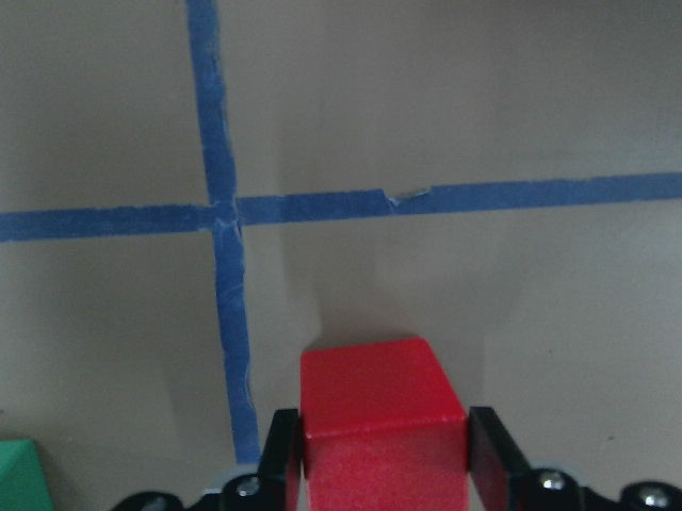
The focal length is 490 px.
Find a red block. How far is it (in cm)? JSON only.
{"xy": [385, 415], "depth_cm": 14.4}
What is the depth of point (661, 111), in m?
0.169
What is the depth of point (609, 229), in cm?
18.1
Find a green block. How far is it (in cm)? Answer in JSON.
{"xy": [22, 481], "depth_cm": 17.6}
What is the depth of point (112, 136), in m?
0.156
